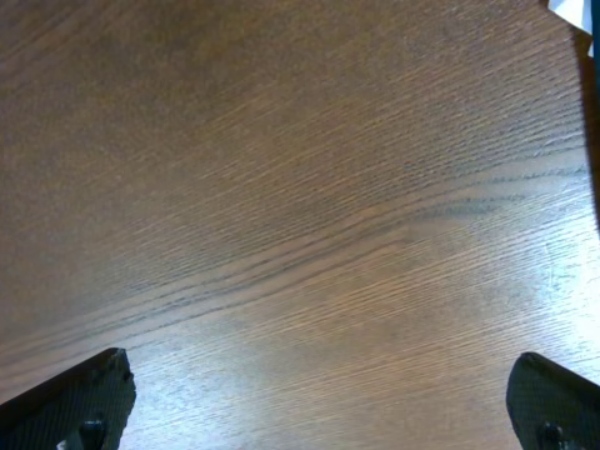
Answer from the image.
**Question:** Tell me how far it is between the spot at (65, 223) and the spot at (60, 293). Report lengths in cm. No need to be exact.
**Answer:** The real-world distance between the spot at (65, 223) and the spot at (60, 293) is approximately 5 cm.

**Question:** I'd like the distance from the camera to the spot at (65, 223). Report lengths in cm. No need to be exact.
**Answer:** From the lens, the spot at (65, 223) is about 26 cm away.

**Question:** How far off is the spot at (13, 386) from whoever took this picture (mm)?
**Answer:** The camera sees the spot at (13, 386) at a depth of 324 mm.

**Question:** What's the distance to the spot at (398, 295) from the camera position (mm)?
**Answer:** The camera sees the spot at (398, 295) at a depth of 238 mm.

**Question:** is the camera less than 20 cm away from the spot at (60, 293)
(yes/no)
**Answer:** No.

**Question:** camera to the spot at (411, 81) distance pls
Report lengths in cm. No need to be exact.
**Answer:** The distance from the camera to the spot at (411, 81) is 19 cm.

